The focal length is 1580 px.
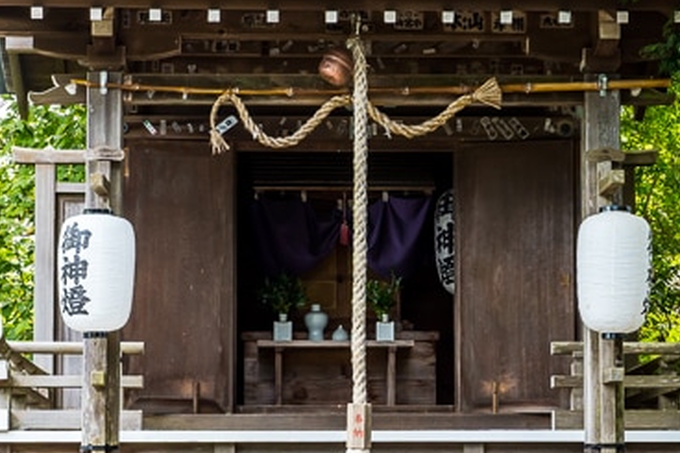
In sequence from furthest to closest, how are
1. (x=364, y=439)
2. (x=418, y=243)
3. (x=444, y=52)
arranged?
(x=418, y=243) > (x=444, y=52) > (x=364, y=439)

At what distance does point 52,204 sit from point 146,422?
1.70 m

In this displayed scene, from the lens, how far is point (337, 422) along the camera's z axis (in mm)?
10919

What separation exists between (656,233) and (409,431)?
555 cm

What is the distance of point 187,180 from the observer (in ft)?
36.7

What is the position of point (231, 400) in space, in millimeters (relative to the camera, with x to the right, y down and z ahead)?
(-757, 1218, 11106)

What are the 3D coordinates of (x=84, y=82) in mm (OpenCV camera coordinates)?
(-1545, -871, 9602)

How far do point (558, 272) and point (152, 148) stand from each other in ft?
9.82

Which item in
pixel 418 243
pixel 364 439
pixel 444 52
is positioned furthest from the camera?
pixel 418 243

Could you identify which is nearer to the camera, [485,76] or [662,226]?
[485,76]

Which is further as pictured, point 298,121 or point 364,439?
point 298,121

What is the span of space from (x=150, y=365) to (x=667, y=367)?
11.8 feet

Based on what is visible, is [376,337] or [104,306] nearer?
[104,306]

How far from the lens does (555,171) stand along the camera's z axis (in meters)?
11.1

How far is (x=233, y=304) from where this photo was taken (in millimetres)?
11138

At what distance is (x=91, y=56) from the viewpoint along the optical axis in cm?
958

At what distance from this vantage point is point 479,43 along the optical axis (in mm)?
10306

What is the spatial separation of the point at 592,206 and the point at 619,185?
33 cm

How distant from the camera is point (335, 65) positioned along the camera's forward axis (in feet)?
31.2

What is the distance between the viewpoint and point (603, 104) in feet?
31.5

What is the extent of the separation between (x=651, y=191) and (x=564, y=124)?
4192 millimetres

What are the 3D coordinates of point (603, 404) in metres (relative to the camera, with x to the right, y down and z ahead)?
(1.53, 1.03, 9.13)

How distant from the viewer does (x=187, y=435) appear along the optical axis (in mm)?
10057
